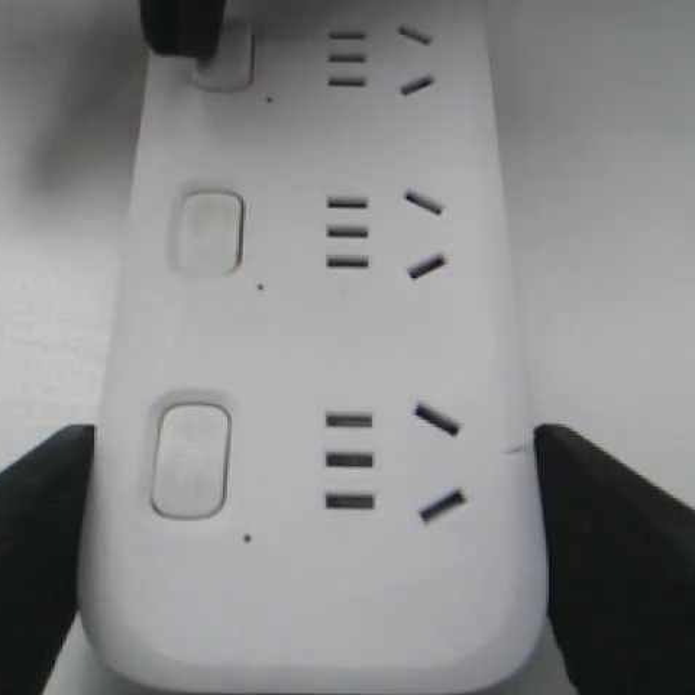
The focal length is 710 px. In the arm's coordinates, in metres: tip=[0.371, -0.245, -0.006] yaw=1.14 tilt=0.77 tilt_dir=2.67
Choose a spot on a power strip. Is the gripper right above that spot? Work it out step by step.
Power strip: at (287, 349)
Going straight down, the gripper lands at: (321, 505)
Error right in the picture ~ -0.005 m
Error up in the picture ~ 0.024 m
Picture right, in the arm's axes = (cos(yaw), sin(yaw)) = (cos(1.14), sin(1.14)) = (0.418, 0.909)
Picture up, in the arm's axes = (-sin(yaw), cos(yaw)) = (-0.909, 0.418)
Move = error right * picture right + error up * picture up = -0.005 * (0.418, 0.909) + 0.024 * (-0.909, 0.418) = (-0.024, 0.005) m
Goal = tip + move = (0.371, -0.245) + (-0.024, 0.005) = (0.347, -0.240) m
Distance to move = sqrt((-0.024)**2 + 0.005**2) = 0.025 m
Lined up (within 0.02 m)? 0.025 >= 0.02, so no
